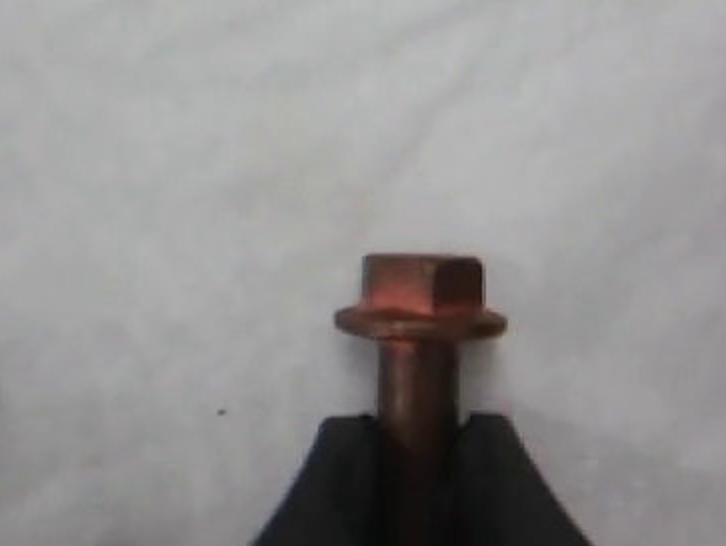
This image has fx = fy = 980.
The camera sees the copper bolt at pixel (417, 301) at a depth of 11.1 centimeters.
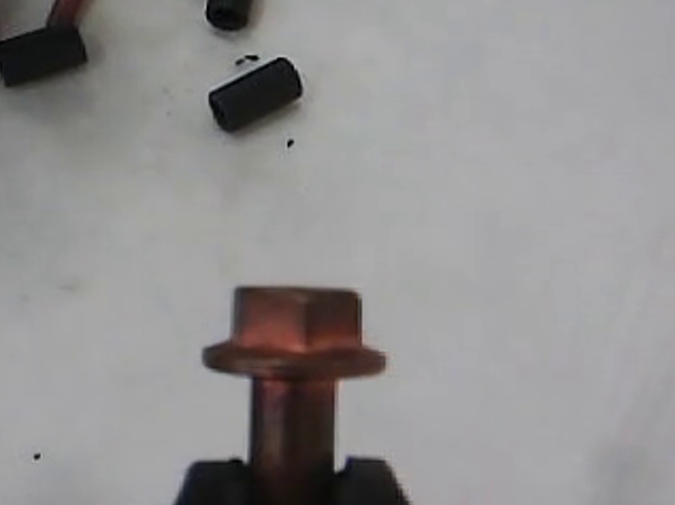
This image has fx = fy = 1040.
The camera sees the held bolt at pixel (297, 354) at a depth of 10.6 centimeters.
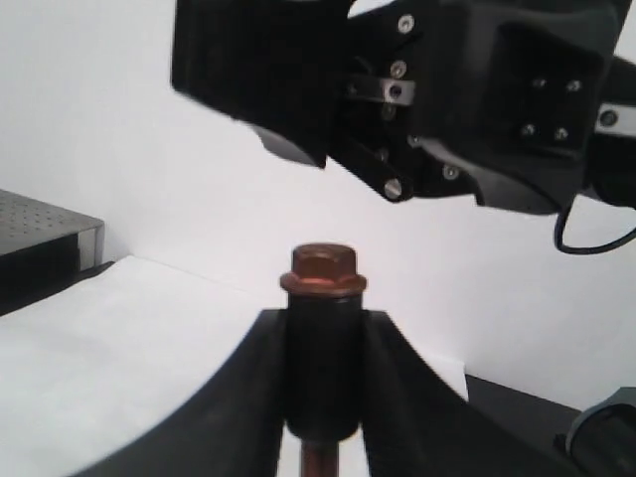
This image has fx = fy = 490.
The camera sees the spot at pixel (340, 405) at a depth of 10.5 centimeters.
